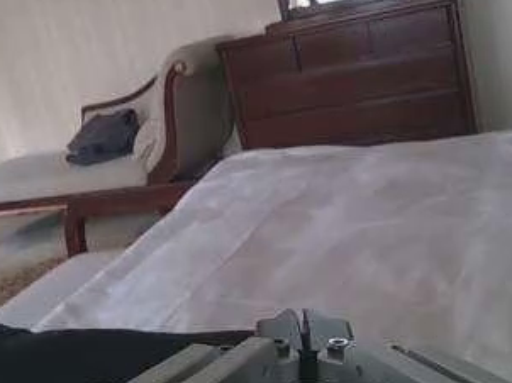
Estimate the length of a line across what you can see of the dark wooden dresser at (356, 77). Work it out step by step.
Physical span ≈ 112.3 cm
Endpoints: (233, 97), (466, 60)
Span in the image = √((466 − 233)² + (97 − 60)²) = 236 px
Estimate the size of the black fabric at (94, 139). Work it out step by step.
Physical span ≈ 41.0 cm
Endpoints: (67, 147), (138, 128)
Span in the image = √((138 − 67)² + (147 − 128)²) = 73 px
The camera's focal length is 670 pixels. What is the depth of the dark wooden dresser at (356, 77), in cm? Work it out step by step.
Depth = focal length × physical span ÷ span in the image = 670 × 112.3 ÷ 236 = 318.8 cm
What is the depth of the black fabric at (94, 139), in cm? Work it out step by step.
Depth = focal length × physical span ÷ span in the image = 670 × 41.0 ÷ 73 = 376.3 cm
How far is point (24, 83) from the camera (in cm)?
429.2
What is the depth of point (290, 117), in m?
3.265
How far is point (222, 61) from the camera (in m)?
3.305
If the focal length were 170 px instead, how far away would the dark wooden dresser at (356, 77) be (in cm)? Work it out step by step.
Depth = focal length × physical span ÷ span in the image = 170 × 112.3 ÷ 236 = 80.9 cm
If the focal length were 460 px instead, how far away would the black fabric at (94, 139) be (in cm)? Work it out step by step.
Depth = focal length × physical span ÷ span in the image = 460 × 41.0 ÷ 73 = 258.4 cm
